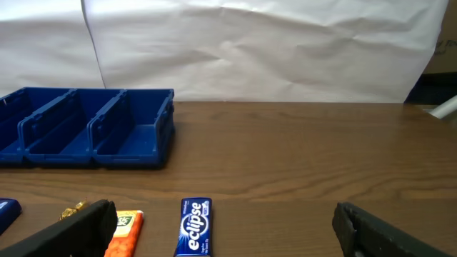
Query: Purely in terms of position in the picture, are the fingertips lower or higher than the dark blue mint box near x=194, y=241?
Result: higher
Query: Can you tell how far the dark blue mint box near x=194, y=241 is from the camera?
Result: around 24.8 cm
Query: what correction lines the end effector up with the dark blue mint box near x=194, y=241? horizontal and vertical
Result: left 3.7 cm and down 14.7 cm
